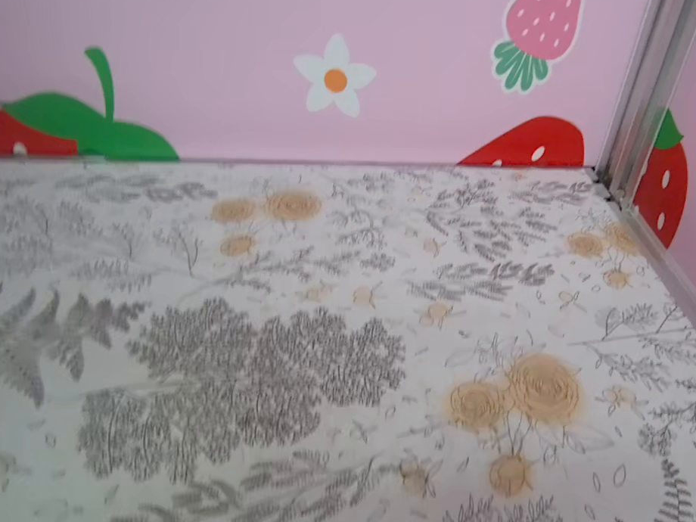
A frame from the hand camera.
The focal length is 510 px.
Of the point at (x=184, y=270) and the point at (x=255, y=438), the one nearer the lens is the point at (x=255, y=438).
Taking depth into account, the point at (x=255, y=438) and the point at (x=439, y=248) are 173 mm apart.
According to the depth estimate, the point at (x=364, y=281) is 331 mm from the camera.
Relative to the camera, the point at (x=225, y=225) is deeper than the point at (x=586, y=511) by 165 mm.
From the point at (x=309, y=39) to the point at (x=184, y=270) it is 198 mm.
